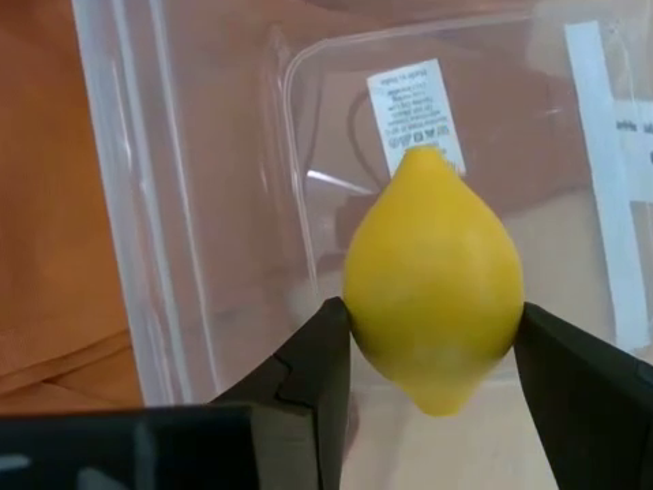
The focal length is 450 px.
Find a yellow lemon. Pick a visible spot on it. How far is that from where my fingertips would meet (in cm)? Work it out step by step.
Where the fingertips would meet: at (431, 324), depth ≈ 10.9 cm
Yellow lemon: at (434, 292), depth ≈ 9.2 cm
Forward = object depth - fingertip depth = 9.2 - 10.9 = -1.7 cm
Right of the fingertips ≈ -0.1 cm
Down from the fingertips ≈ -0.9 cm
Straight-line distance = sqrt(forward^2 + right^2 + down^2) = sqrt((-1.7)^2 + (-0.1)^2 + (-0.9)^2) = 1.9 cm
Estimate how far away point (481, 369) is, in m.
0.10
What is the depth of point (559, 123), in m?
0.16
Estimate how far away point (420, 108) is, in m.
0.15
